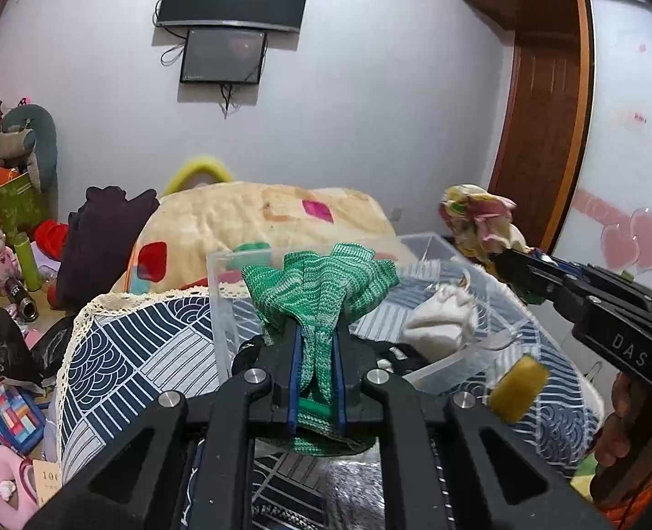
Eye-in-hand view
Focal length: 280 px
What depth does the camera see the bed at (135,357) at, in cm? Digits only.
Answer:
20.9
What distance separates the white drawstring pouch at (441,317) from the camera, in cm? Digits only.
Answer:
23.9
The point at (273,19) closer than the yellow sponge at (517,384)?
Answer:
No
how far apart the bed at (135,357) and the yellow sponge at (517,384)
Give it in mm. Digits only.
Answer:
332
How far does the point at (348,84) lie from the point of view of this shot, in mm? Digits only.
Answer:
1336
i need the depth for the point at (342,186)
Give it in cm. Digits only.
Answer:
167.1
